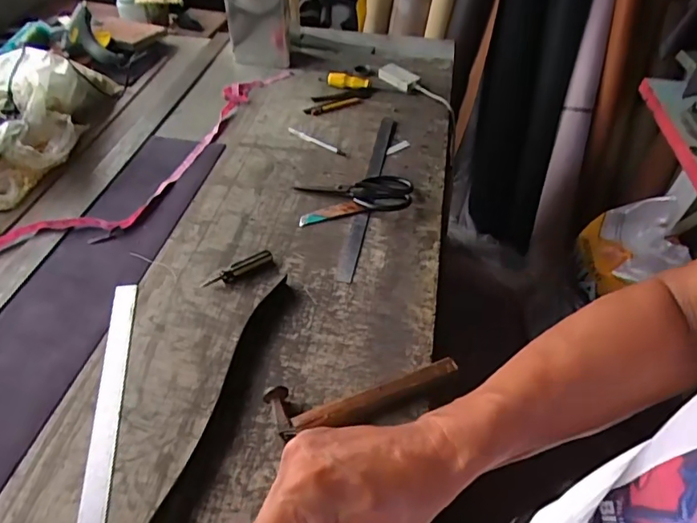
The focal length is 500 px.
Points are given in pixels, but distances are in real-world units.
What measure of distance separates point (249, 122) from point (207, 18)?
58.9 cm

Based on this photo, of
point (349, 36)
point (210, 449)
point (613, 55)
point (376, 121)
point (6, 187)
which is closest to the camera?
point (210, 449)

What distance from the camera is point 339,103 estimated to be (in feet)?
3.79

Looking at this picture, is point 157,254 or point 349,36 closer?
point 157,254

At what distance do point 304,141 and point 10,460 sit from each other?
74.2cm

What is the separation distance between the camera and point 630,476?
11.58 inches

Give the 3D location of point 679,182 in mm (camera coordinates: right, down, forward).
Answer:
(958, -229, 1458)

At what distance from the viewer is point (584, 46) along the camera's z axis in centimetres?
157.2

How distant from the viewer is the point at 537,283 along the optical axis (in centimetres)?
190.9

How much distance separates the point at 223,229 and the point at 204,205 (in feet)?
0.25

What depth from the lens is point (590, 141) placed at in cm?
182.1

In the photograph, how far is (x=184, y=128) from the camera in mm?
1093

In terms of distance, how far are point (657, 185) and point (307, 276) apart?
173.8 cm

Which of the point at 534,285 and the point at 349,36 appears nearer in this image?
the point at 349,36

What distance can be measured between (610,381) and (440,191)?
64.6 cm

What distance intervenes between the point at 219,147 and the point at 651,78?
127.7 cm

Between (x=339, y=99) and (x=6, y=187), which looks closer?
(x=6, y=187)

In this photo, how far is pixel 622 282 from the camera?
128.6 centimetres

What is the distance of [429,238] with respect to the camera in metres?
0.85

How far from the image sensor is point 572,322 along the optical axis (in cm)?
35.7

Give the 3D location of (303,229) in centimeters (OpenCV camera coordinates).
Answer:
(-7.7, -5.4, 86.5)

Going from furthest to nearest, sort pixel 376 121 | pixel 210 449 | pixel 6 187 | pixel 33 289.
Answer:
pixel 376 121, pixel 6 187, pixel 33 289, pixel 210 449

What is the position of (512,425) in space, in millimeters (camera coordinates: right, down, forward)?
(95, 94, 290)
